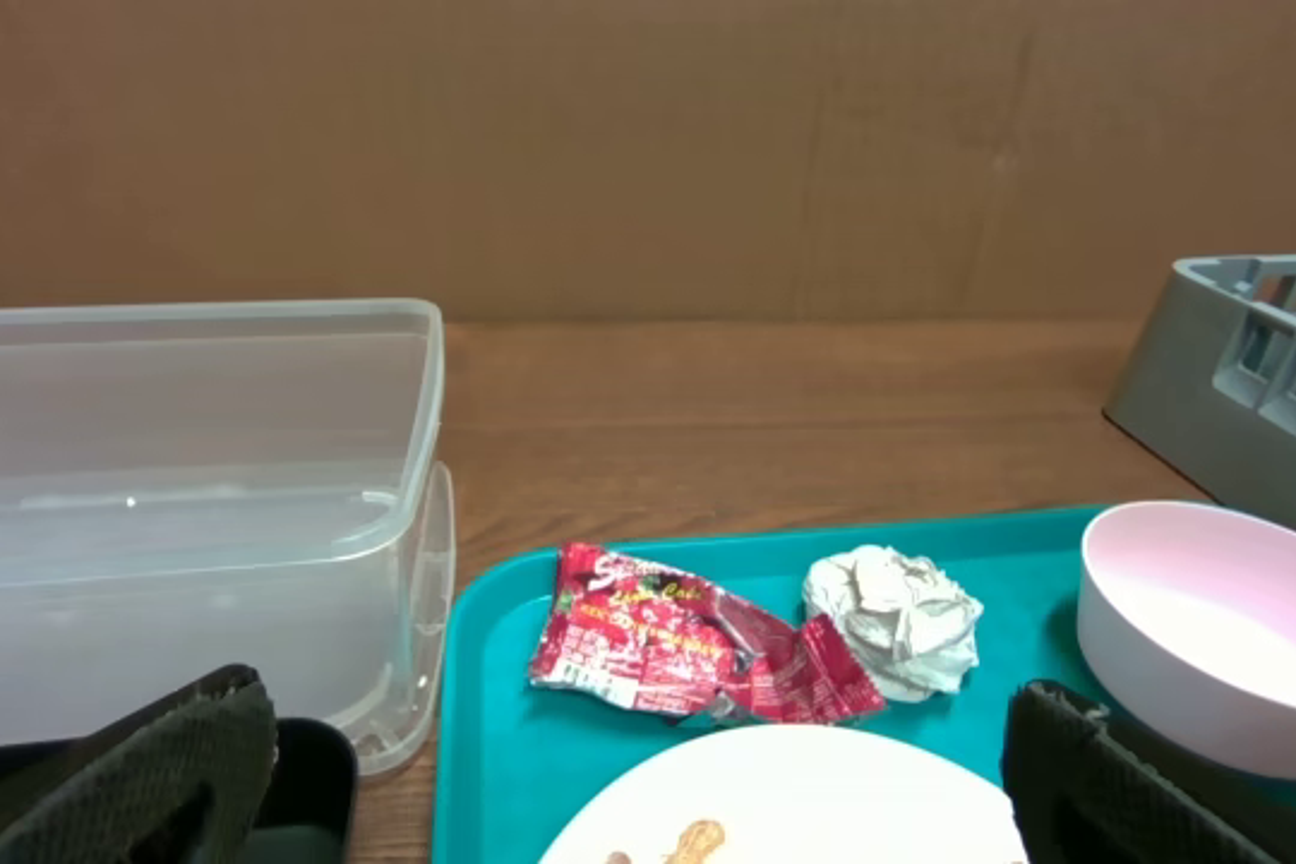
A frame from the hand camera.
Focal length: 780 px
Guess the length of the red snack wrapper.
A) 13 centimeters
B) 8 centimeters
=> A
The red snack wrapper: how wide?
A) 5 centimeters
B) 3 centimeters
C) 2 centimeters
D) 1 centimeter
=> A
